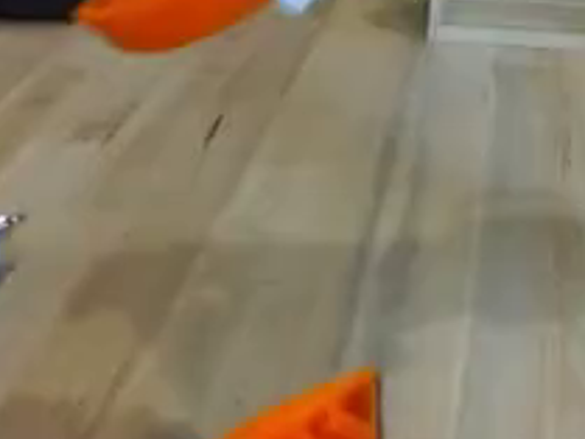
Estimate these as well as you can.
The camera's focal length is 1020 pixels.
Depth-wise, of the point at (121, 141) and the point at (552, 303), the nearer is the point at (552, 303).
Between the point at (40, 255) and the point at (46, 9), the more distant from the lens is the point at (46, 9).
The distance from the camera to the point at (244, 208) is 59 cm.
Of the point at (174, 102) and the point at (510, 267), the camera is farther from the point at (174, 102).
